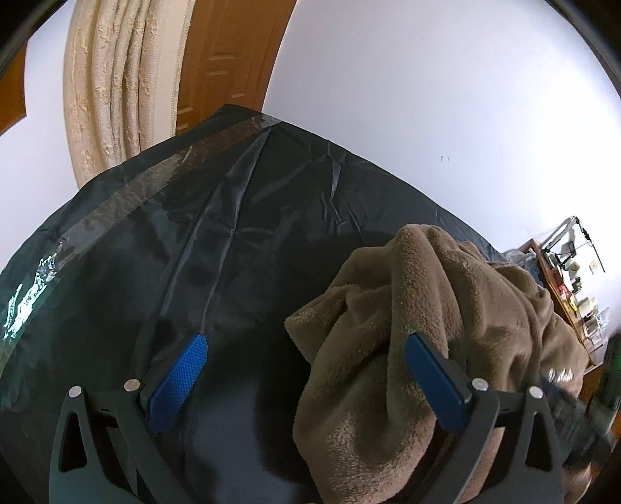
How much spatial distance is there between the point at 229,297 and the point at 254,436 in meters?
0.10

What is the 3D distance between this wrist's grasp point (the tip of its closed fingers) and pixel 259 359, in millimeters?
47

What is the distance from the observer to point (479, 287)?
118mm

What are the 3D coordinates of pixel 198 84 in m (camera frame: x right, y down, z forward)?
(-0.510, -0.847, 0.799)

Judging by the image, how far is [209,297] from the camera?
0.16 metres

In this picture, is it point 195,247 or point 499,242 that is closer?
point 195,247

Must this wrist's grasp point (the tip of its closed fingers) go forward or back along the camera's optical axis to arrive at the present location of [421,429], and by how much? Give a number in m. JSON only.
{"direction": "back", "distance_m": 0.051}

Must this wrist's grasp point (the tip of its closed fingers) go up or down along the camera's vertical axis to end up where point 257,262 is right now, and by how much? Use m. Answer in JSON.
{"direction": "up", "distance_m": 0.036}

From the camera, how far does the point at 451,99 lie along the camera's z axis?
94.7cm

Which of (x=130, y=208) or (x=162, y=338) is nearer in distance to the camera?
(x=162, y=338)

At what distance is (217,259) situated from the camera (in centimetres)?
18.3

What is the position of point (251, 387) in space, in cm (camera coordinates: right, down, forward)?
(-3.6, 7.9, 13.5)

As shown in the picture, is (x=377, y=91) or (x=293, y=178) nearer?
(x=293, y=178)

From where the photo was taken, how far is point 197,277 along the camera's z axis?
16.9 cm

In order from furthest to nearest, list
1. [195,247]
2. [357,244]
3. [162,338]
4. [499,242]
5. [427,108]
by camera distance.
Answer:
1. [499,242]
2. [427,108]
3. [357,244]
4. [195,247]
5. [162,338]

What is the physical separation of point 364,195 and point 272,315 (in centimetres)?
22.0

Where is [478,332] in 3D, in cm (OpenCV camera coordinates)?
(10.4, 4.2, 11.3)

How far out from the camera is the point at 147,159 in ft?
0.76

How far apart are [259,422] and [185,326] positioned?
3.16 inches

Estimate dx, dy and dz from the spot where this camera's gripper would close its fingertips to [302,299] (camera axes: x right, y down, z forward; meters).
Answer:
(-0.003, -0.007, 0.055)

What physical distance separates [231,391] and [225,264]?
3.84 inches

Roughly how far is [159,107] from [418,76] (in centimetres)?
133.1

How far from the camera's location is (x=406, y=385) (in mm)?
94

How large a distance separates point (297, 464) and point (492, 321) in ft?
0.50

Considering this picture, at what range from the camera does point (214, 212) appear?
0.697ft

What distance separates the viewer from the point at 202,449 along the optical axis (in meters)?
0.10

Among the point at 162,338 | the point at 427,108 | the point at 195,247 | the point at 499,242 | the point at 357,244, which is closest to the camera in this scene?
the point at 162,338
